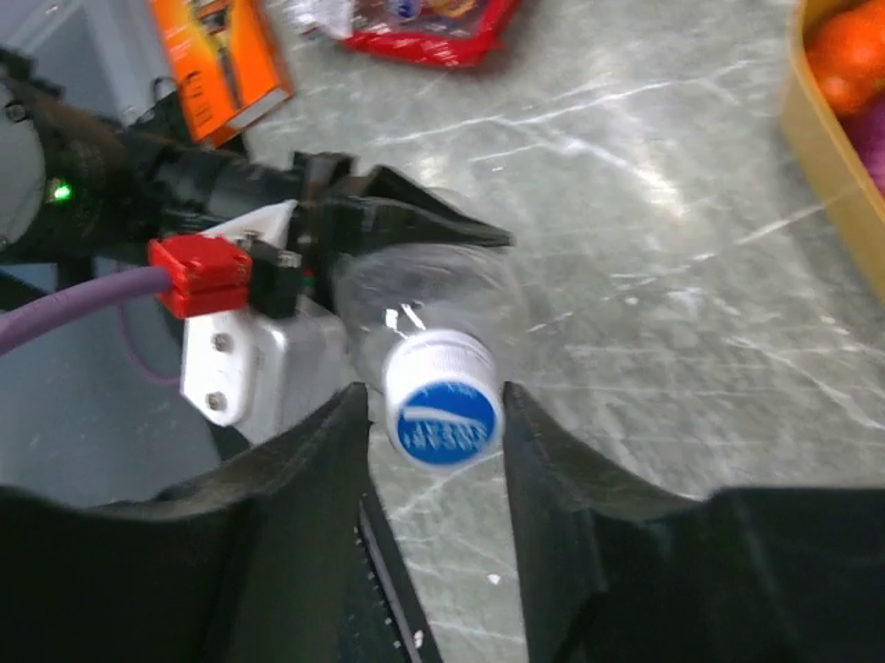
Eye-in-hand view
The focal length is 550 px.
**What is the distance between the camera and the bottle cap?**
12.8 cm.

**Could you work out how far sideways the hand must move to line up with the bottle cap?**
Right 0.3 cm.

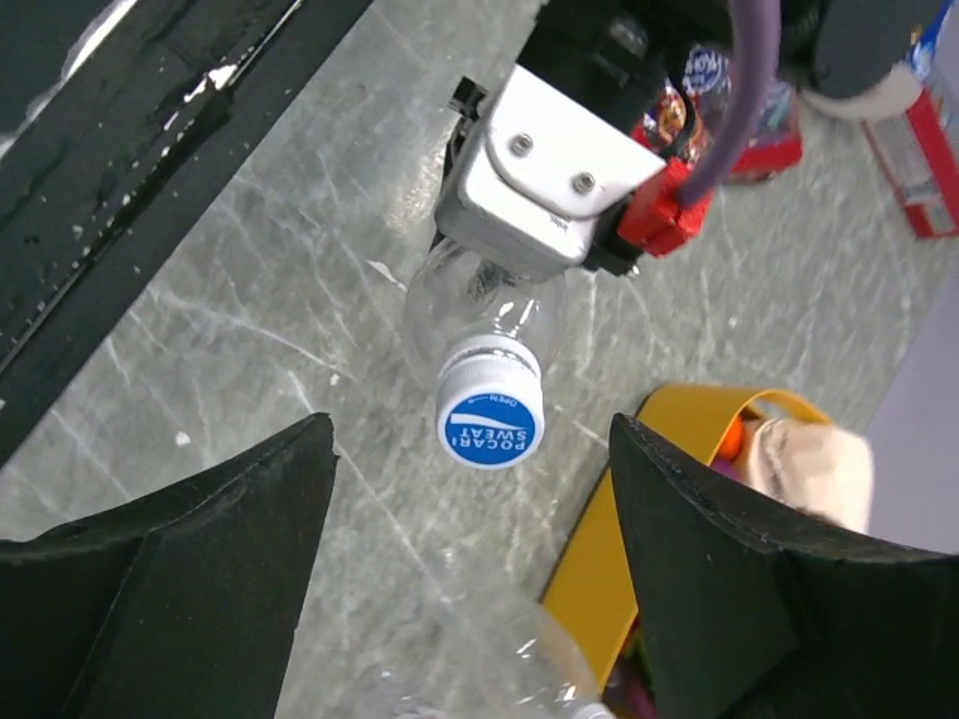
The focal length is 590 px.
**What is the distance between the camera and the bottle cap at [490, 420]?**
15.9 cm.

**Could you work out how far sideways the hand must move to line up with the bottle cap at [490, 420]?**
Right 0.5 cm.

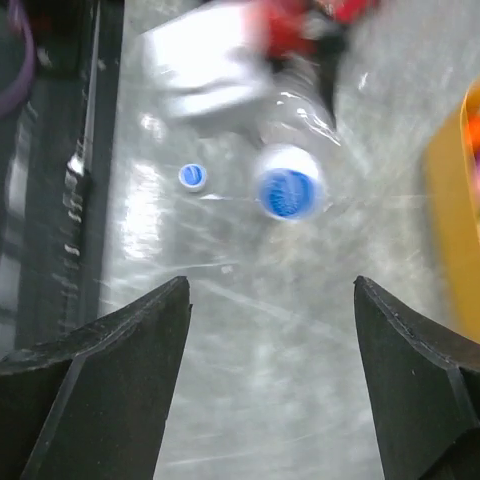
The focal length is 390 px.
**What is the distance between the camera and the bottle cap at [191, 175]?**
45.4 cm.

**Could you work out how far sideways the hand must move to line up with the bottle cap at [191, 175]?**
Left 10.4 cm.

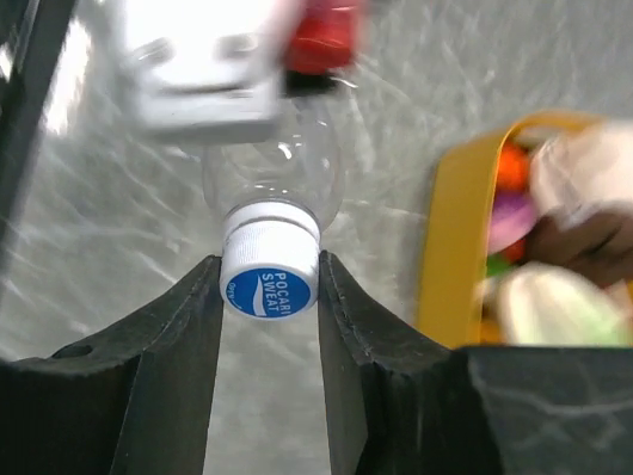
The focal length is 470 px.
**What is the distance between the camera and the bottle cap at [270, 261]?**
12.4 cm.

